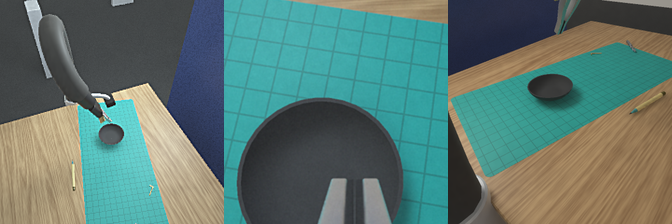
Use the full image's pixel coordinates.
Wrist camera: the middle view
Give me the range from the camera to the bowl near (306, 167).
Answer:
The camera is 25.9cm from the bowl near (306, 167).
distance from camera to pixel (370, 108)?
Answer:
Close to 27.1cm.
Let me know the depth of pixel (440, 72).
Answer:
About 27.5cm.
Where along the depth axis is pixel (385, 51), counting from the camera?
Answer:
It's roughly 28.2cm from the lens.
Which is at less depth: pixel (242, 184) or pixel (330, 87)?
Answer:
Looks like pixel (242, 184).
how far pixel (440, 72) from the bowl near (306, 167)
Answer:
They're about 13.4cm apart.
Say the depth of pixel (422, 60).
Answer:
It's about 27.9cm away.
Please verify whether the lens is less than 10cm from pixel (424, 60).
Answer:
No.
